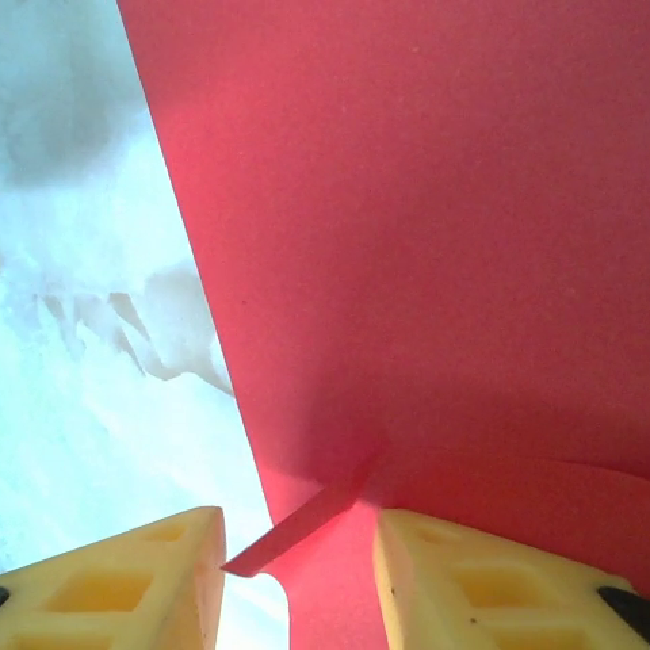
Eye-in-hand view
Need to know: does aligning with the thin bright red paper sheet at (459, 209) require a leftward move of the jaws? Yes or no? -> No
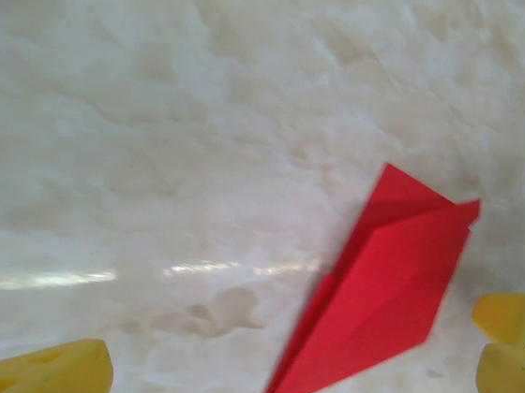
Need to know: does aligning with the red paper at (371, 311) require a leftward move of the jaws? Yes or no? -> No
